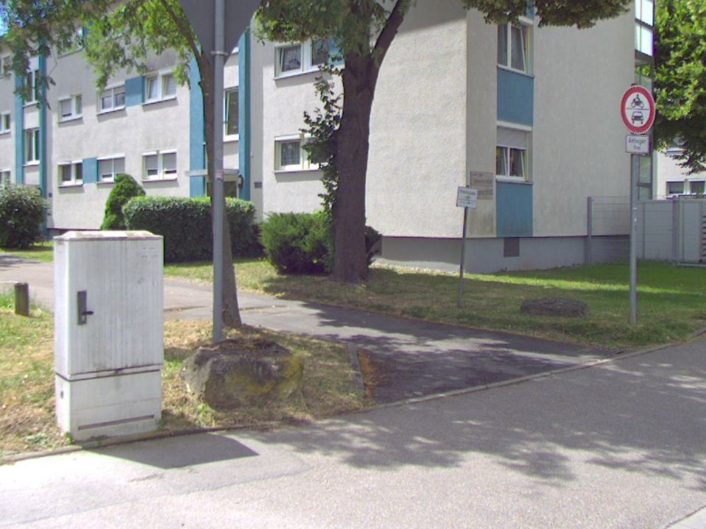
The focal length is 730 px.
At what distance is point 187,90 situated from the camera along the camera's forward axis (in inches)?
930

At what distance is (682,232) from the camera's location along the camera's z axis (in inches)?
785

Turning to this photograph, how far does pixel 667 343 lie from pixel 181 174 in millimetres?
18235

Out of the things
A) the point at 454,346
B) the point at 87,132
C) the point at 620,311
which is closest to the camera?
the point at 454,346

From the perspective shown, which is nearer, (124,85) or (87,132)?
(124,85)

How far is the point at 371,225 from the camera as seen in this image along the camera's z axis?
631 inches

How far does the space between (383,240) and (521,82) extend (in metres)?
5.07

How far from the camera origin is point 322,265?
51.9ft

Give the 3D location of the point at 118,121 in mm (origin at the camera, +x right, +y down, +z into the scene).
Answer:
(-8783, -5151, 26584)

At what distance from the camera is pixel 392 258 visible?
18.3 meters

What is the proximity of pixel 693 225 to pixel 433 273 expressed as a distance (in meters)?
9.06

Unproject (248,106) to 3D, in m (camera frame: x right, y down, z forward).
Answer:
(-3.13, -4.55, 21.47)

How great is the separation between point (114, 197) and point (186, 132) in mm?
3680

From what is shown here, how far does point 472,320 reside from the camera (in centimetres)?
1038

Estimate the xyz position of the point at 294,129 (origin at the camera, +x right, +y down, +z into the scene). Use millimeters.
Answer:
(-1663, -3649, 20353)

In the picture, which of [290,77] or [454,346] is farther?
[290,77]

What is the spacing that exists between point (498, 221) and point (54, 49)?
1244cm

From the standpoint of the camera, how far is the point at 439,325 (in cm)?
1012

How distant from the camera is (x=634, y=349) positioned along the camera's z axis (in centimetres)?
861

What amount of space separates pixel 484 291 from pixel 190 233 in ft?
26.2

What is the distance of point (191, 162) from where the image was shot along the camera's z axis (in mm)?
23264

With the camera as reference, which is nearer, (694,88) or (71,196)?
(71,196)

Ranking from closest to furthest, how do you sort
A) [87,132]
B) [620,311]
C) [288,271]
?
[620,311] < [288,271] < [87,132]
